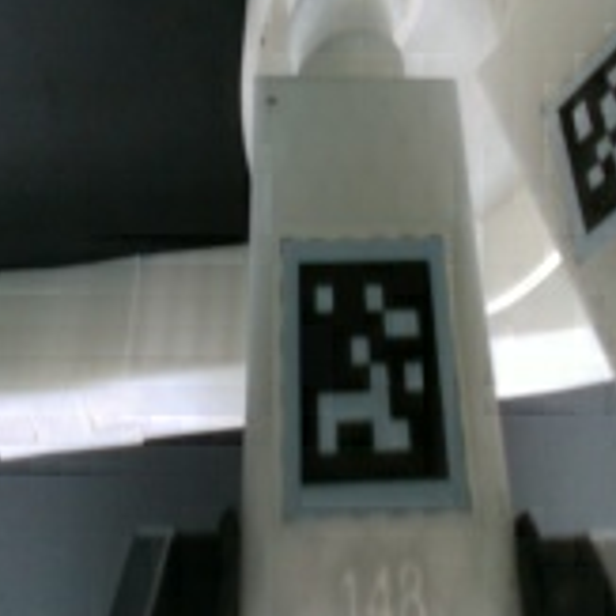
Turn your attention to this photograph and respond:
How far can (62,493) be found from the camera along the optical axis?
0.290 metres

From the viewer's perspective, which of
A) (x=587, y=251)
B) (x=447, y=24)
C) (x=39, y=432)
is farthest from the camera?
(x=39, y=432)

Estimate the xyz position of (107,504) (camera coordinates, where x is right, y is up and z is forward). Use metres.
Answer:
(-0.095, -0.053, 0.295)

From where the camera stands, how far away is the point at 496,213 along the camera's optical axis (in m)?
0.190

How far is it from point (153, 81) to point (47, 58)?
0.030m

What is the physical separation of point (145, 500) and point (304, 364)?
23.6 centimetres

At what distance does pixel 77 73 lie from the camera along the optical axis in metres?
0.182

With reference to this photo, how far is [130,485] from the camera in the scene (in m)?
0.287

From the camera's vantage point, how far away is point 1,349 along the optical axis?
0.685 ft

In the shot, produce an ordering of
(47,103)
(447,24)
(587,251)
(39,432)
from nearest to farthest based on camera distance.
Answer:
1. (587,251)
2. (447,24)
3. (47,103)
4. (39,432)

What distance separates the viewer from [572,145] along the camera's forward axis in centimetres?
11.7

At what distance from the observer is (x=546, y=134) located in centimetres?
12.3

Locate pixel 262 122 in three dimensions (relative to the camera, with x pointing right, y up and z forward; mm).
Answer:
(-7, 15, 88)

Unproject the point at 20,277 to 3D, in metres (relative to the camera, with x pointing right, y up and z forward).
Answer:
(-0.102, 0.006, 0.220)

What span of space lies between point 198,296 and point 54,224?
0.168 ft

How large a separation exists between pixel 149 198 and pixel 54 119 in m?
0.032

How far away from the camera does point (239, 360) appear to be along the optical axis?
7.74 inches

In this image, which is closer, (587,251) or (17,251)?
(587,251)

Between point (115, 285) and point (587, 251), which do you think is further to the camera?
point (115, 285)

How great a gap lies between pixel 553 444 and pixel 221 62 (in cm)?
18.8

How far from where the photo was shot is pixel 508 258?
0.604ft

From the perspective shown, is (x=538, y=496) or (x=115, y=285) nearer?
(x=115, y=285)
